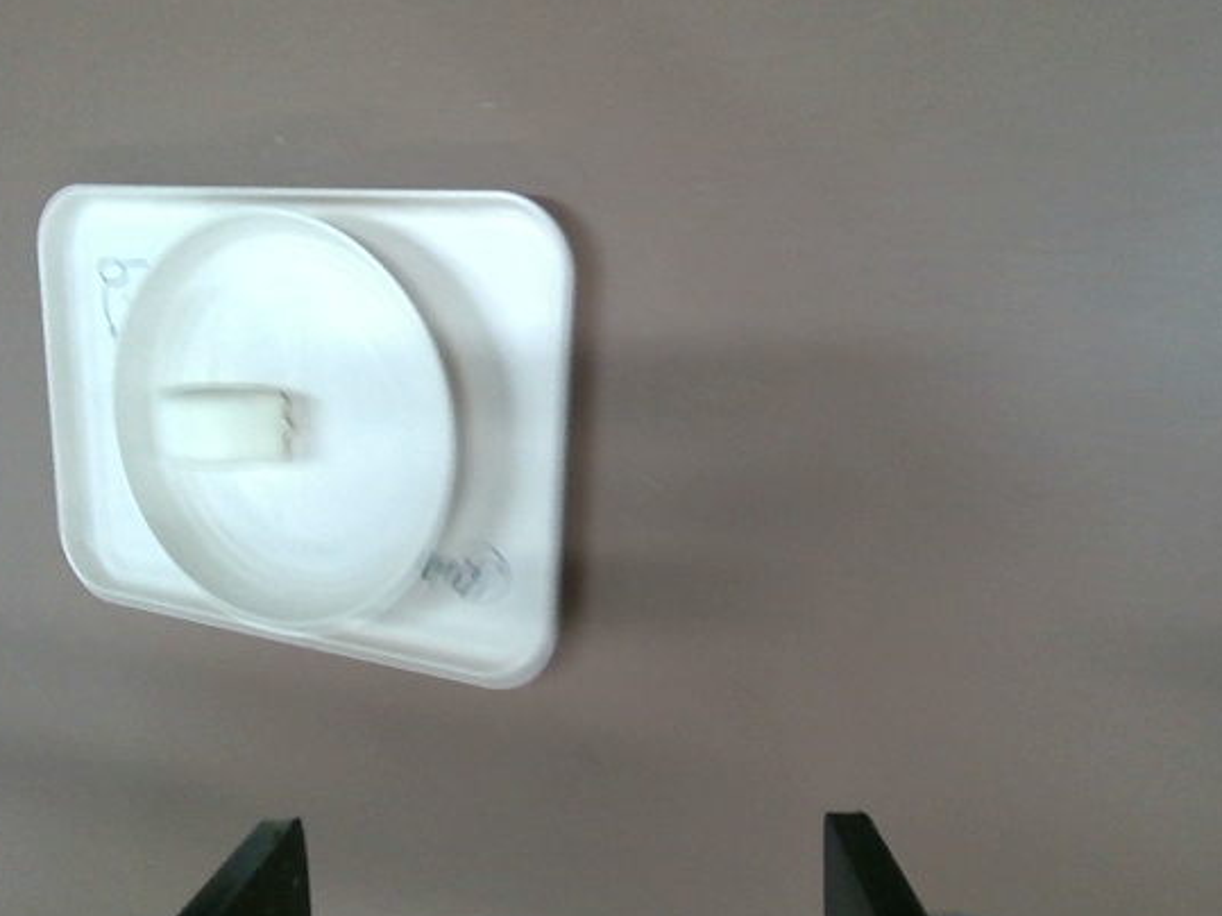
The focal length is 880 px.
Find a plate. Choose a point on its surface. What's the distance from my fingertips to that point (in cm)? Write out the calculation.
Where the fingertips would meet: pixel (566, 830), depth ≈ 16.4 cm
Plate: pixel (268, 320), depth ≈ 43.3 cm
Forward = object depth - fingertip depth = 43.3 - 16.4 = 26.9 cm
Right of the fingertips ≈ -16.6 cm
Down from the fingertips ≈ -15.4 cm
Straight-line distance = √(forward² + right² + down²) = √(26.9² + (-16.6)² + (-15.4)²) = 35.2 cm
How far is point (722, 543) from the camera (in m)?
0.38
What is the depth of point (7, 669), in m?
0.56
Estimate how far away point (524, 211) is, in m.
0.38
